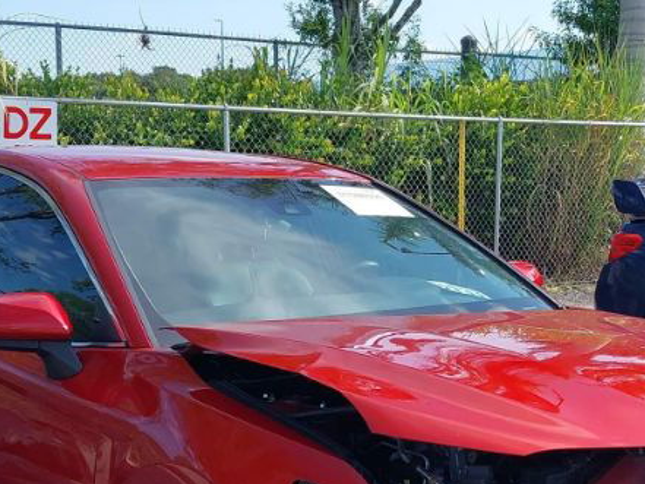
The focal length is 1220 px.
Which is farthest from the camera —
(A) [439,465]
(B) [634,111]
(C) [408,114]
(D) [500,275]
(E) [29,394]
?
(B) [634,111]

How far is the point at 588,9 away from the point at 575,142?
43.7ft

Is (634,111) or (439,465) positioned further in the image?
(634,111)

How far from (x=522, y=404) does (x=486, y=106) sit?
10813 millimetres

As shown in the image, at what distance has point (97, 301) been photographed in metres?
3.60

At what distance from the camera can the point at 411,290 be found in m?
4.03

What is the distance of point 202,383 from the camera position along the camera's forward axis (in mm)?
3164

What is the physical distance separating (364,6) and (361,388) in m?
20.3

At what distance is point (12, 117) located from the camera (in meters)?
9.57

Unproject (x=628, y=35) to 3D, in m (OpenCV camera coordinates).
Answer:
(3.78, -2.54, 15.04)

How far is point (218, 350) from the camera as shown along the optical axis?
3.02 m

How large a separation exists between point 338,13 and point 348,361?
1966cm

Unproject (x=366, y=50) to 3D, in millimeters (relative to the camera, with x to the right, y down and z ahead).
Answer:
(534, -2269, 14719)

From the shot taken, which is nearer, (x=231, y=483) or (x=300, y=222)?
(x=231, y=483)

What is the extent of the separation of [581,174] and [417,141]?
2.04 m

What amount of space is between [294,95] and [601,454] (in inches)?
370

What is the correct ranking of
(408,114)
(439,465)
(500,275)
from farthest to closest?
(408,114), (500,275), (439,465)

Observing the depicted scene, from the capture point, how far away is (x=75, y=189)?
12.9 ft

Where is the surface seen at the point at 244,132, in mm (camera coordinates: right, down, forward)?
(-710, -1012, 11551)

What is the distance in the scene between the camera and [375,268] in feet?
13.5

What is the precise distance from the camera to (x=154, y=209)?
12.9 ft

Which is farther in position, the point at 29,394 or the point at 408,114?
the point at 408,114

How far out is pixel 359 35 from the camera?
19.3 meters
